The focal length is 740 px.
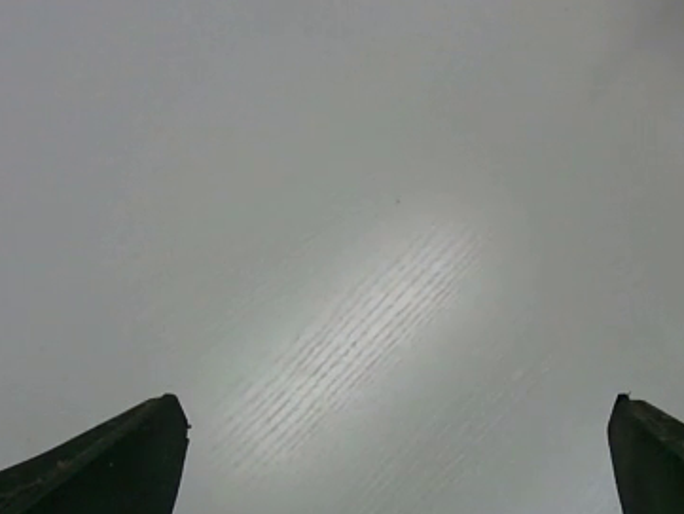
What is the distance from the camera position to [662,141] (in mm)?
519

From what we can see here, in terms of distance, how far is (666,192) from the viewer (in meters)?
0.503

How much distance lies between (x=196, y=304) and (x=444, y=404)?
146 mm

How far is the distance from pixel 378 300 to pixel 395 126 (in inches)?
4.64

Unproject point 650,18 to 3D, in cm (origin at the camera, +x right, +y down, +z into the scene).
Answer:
(23.8, -18.4, 56.4)

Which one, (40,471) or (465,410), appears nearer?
(40,471)

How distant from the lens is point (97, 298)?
15.56 inches

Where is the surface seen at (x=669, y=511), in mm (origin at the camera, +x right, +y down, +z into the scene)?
(51, 39, 107)

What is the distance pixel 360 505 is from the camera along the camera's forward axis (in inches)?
14.91

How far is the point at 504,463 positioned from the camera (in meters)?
0.402

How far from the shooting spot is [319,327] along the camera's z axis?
41.3 cm

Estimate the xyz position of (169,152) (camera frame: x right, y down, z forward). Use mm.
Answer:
(-95, -57, 435)

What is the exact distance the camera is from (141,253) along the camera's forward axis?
409 millimetres

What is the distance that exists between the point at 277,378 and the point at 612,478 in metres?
0.203

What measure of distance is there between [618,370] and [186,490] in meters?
0.262

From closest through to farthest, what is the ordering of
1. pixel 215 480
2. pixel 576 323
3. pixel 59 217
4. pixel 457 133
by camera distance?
pixel 215 480
pixel 59 217
pixel 576 323
pixel 457 133

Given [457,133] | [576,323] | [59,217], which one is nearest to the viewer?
[59,217]

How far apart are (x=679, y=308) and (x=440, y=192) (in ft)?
0.578

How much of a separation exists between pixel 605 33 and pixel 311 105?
0.783 ft

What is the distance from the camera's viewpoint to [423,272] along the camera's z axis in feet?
1.440

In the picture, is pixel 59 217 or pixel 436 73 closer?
pixel 59 217

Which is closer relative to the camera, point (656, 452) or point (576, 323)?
point (656, 452)

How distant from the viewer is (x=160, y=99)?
1.467 ft
